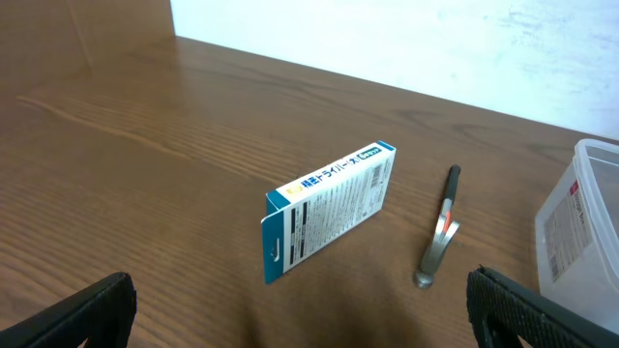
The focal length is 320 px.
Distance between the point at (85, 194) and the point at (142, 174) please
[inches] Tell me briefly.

Measured point to point, the point at (85, 194) and the point at (142, 174) are 2.2 inches apart.

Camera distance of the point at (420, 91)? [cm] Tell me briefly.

Relative to the camera, the point at (420, 91) sits at a depth of 58.4 centimeters.

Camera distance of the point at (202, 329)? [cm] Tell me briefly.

In this image, the depth of the point at (202, 329) is roughly 22.8 centimeters.

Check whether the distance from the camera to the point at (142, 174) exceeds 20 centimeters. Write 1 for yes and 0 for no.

1

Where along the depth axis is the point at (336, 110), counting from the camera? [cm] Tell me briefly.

The point at (336, 110) sits 50.3 centimeters from the camera.

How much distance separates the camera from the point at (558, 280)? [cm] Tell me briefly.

The range from the camera to the point at (558, 280) is 24.5 centimeters.

